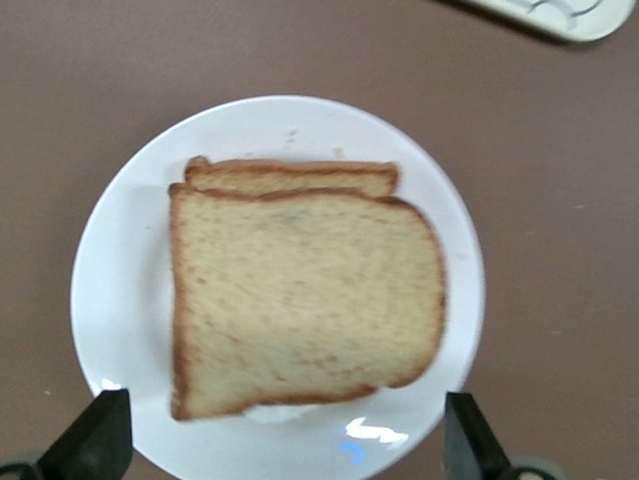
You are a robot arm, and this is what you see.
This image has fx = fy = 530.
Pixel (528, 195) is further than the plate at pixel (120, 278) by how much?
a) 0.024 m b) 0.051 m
b
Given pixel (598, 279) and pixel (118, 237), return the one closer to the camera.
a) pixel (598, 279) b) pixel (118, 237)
b
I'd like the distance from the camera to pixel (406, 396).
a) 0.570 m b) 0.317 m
b
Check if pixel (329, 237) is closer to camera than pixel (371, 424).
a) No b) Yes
b
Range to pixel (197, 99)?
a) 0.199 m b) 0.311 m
b
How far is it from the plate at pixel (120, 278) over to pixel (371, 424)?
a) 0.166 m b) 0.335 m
a
